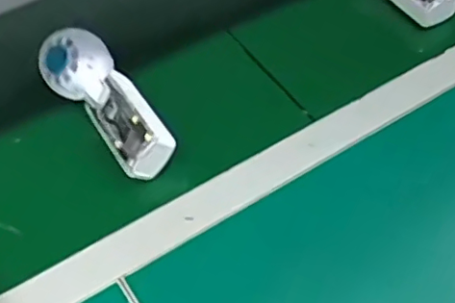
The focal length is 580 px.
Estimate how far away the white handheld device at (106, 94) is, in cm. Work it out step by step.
Opposite edges: (47, 36), (164, 168)
Actual span ≈ 15.8 cm
Span in the image = sqrt((164 - 47)^2 + (168 - 36)^2) = 176 px
Distance = focal length * actual span / span in the image = 580 * 15.8 / 176 = 52.1 cm
